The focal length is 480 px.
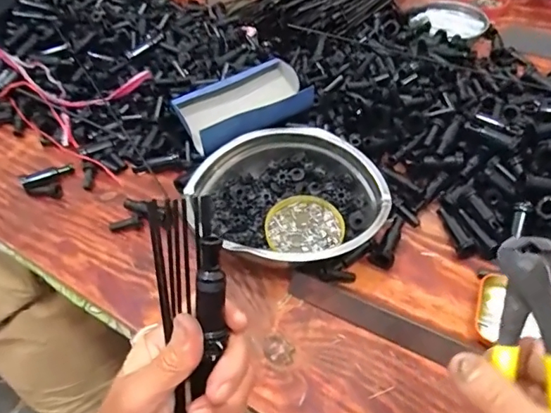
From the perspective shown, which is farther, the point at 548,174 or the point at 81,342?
the point at 81,342

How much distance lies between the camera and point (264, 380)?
454 millimetres

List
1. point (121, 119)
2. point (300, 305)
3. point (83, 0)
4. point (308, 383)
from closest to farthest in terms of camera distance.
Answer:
1. point (308, 383)
2. point (300, 305)
3. point (121, 119)
4. point (83, 0)

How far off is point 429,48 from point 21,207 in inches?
25.12

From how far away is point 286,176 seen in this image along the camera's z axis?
0.583 metres

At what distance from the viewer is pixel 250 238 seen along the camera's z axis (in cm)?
54.0

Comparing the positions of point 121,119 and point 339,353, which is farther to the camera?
point 121,119

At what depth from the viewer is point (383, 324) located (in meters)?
0.479

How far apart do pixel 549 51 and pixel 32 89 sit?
0.862 meters

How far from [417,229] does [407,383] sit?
18.5cm

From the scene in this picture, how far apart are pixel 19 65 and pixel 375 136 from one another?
0.567 m

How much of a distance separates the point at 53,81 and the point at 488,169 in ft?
2.099

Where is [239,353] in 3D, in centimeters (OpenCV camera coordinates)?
(-2.2, 9.1, 30.0)

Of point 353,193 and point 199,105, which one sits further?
point 199,105

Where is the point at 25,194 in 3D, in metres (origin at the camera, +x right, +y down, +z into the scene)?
(-0.330, -0.016, 0.637)

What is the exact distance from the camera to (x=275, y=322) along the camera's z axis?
492 mm

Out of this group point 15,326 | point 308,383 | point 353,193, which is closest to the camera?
point 308,383

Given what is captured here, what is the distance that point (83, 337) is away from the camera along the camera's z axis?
3.286 feet

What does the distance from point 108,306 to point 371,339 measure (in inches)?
11.16

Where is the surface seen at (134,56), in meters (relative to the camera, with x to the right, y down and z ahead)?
(-0.221, -0.234, 0.751)

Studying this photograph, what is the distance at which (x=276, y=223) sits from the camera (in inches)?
21.15

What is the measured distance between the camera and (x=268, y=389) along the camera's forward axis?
0.448 meters

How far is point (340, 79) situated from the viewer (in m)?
0.654
